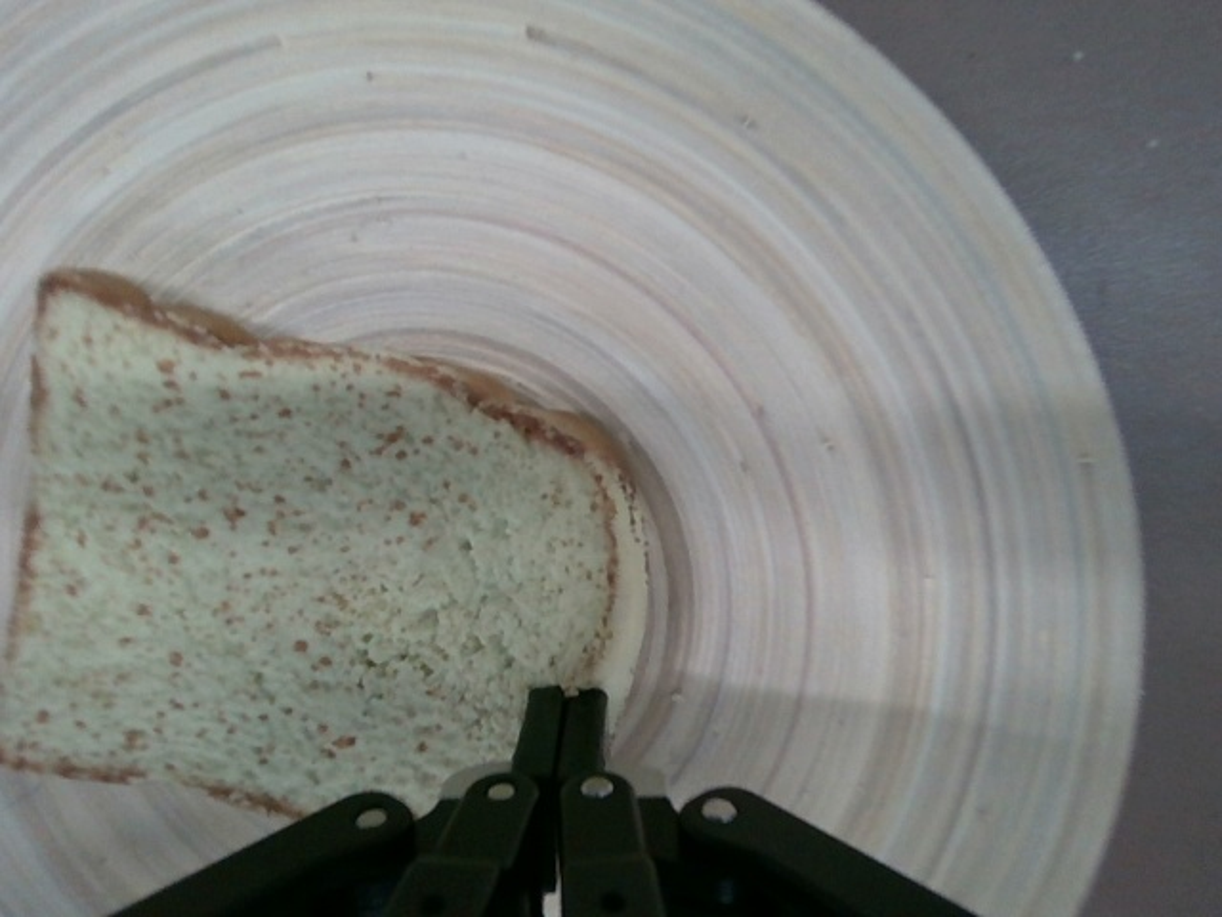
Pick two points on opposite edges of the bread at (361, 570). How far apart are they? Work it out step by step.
True size ≈ 14.1 cm
Edges: (28, 515), (642, 618)
Size in pixels = √((642 − 28)² + (618 − 515)²) = 623 px
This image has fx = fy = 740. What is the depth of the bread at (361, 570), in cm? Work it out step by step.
Depth = focal length × true size / size in pixels = 740 × 14.1 / 623 = 16.7 cm
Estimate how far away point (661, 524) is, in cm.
16.6
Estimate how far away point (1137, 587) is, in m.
0.135
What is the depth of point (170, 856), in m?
0.195
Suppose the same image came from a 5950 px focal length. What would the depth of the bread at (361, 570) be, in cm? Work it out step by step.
Depth = focal length × true size / size in pixels = 5950 × 14.1 / 623 = 134.7 cm
